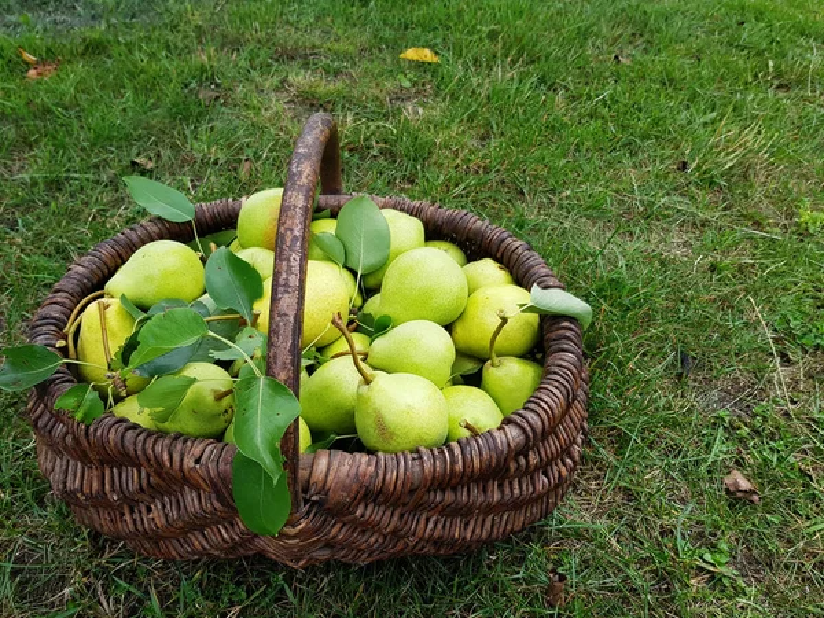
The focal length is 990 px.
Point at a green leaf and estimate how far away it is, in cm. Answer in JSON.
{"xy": [262, 419], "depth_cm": 68.5}
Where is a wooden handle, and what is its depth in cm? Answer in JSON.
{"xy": [294, 265], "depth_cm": 74.6}
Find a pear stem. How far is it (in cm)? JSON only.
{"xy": [352, 348], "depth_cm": 82.3}
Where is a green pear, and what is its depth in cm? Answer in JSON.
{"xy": [159, 275], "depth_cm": 95.2}
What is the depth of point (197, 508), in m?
0.789
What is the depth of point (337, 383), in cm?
87.8
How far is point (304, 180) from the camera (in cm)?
83.0
